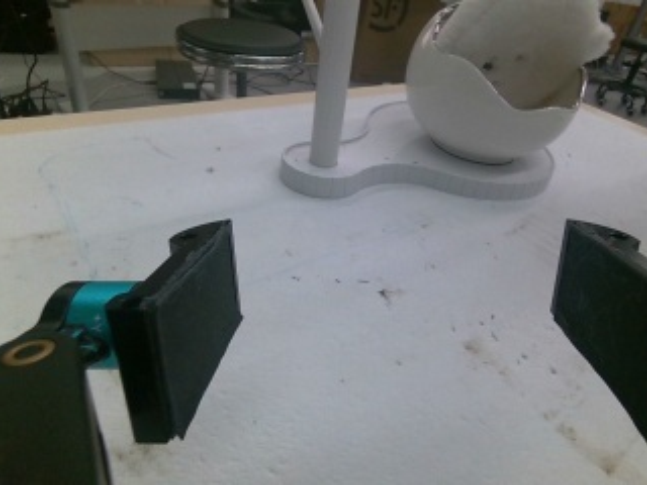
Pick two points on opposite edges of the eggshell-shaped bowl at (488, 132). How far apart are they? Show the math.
Physical span ≈ 12.6 cm
Opposite edges: (408, 63), (562, 131)
Span in pixels = √((562 − 408)² + (131 − 63)²) = 168 px
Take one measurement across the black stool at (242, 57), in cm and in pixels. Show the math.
Physical span ≈ 27.0 cm
Opposite edges: (189, 57), (302, 57)
Span in pixels = 302 − 189 = 113 px
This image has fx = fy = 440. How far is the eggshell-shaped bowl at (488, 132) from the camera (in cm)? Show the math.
Distance from the camera = focal length × physical span ÷ span in pixels = 440 × 12.6 ÷ 168 = 33.0 cm
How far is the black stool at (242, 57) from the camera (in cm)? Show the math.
Distance from the camera = focal length × physical span ÷ span in pixels = 440 × 27.0 ÷ 113 = 105.1 cm
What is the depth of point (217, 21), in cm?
116.5
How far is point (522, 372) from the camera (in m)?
0.204
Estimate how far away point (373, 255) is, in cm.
25.6
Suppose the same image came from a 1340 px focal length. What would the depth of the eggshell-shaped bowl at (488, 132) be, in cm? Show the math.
Distance from the camera = focal length × physical span ÷ span in pixels = 1340 × 12.6 ÷ 168 = 100.5 cm
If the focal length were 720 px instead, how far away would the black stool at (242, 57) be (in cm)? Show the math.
Distance from the camera = focal length × physical span ÷ span in pixels = 720 × 27.0 ÷ 113 = 172.0 cm
